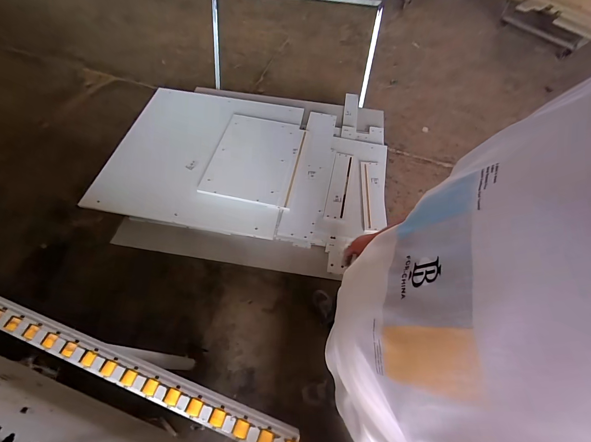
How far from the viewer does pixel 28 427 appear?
68.9 centimetres

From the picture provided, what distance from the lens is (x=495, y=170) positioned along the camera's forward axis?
0.253 meters

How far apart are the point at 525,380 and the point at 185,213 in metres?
1.176

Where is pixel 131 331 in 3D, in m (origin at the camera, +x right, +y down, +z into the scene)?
(-0.763, 0.515, 1.315)

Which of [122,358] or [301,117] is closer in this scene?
[122,358]

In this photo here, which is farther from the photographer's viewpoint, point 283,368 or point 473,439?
point 283,368

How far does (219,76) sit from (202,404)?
2293 mm

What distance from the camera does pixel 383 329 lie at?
29.3cm

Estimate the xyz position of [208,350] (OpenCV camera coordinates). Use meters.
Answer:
(-0.430, 0.644, 1.396)

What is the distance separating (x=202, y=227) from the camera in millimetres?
1200

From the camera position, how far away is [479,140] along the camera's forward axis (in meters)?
2.256

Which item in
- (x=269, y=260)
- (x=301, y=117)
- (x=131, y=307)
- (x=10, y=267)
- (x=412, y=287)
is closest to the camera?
(x=412, y=287)

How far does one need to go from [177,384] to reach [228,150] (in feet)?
3.315

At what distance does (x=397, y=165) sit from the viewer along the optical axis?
198.6cm

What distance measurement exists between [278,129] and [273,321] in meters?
0.984

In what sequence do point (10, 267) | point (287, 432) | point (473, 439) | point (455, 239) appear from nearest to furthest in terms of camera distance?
point (473, 439) < point (455, 239) < point (287, 432) < point (10, 267)

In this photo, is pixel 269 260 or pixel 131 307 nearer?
pixel 269 260

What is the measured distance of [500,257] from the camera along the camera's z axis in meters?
0.212

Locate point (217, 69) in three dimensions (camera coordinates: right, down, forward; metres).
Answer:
(-0.622, -1.207, 2.243)

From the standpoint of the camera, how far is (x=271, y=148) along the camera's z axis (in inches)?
53.46

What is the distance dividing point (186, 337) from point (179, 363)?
268 millimetres

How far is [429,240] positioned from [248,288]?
1.381 m

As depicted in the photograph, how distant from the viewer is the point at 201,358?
4.496ft
